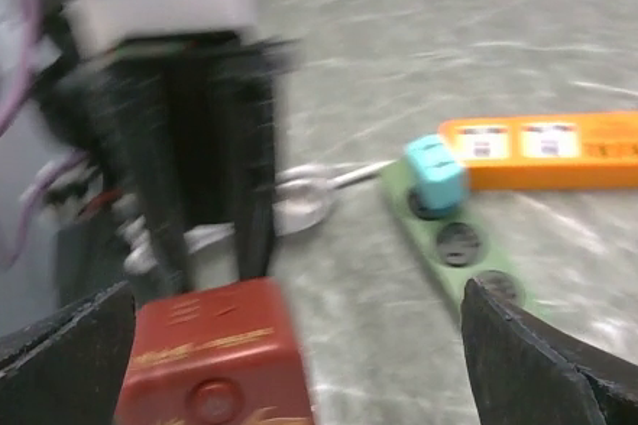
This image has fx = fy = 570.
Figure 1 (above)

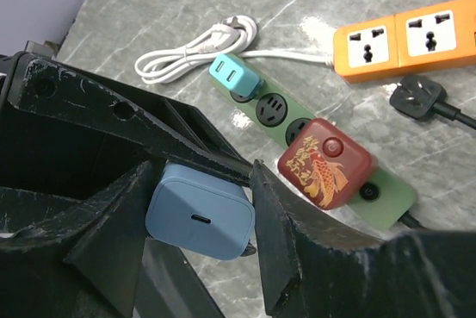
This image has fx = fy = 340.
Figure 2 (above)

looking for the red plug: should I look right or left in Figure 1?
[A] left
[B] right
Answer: A
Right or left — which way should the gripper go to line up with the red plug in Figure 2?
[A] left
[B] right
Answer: B
